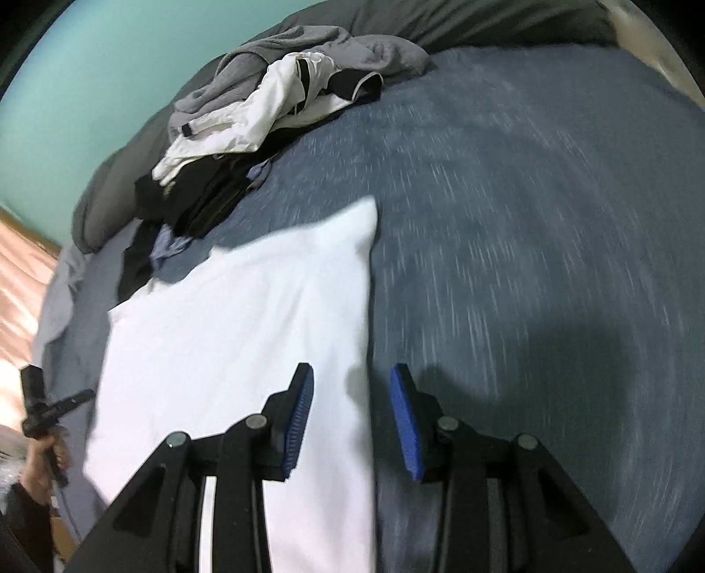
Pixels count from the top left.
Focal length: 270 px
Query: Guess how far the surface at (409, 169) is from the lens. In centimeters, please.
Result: Around 21.9cm.
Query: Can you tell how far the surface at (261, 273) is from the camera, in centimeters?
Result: Around 22.4cm.
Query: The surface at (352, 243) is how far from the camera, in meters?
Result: Around 0.196m.
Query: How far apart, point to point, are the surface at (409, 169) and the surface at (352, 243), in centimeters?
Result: Around 9.5cm.
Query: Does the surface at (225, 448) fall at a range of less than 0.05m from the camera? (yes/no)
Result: No.
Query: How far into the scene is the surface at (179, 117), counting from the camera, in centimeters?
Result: Around 30.0cm.
